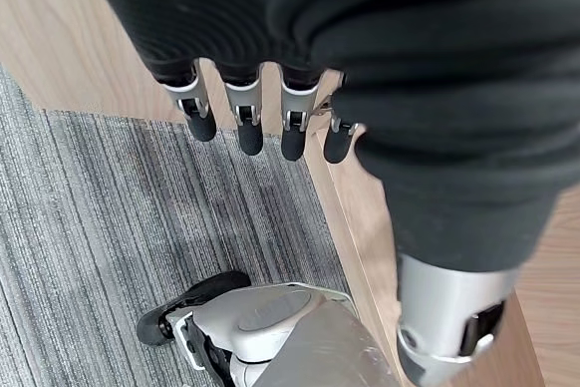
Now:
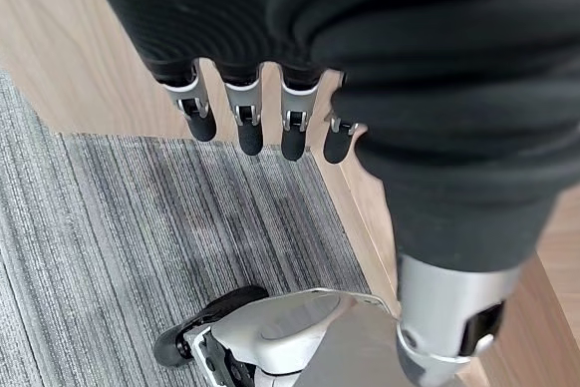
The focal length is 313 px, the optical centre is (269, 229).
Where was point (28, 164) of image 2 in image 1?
[10, 138]
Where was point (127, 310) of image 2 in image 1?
[110, 290]
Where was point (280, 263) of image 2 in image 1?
[262, 251]
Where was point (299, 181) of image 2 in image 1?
[285, 169]
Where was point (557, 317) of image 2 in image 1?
[514, 311]
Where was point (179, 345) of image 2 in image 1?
[162, 325]
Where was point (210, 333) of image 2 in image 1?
[192, 319]
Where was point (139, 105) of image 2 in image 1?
[127, 87]
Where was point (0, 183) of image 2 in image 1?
out of view
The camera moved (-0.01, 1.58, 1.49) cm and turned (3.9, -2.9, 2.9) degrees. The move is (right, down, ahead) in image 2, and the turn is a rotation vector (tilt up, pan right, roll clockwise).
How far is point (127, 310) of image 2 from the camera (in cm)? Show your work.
In image 1: (110, 290)
Lens distortion: small
Without the rotation = (110, 290) rotated by (-3.9, 2.9, -2.9) degrees = (131, 318)
Disparity in y = 318 - 310 = 8 px, too small to triangulate
Estimated depth ≈ 46.1 cm
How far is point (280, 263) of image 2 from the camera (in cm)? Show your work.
In image 1: (262, 251)
Lens distortion: small
Without the rotation = (262, 251) rotated by (-3.9, 2.9, -2.9) degrees = (280, 272)
Disparity in y = 272 - 263 = 9 px, too small to triangulate
Estimated depth ≈ 53.5 cm
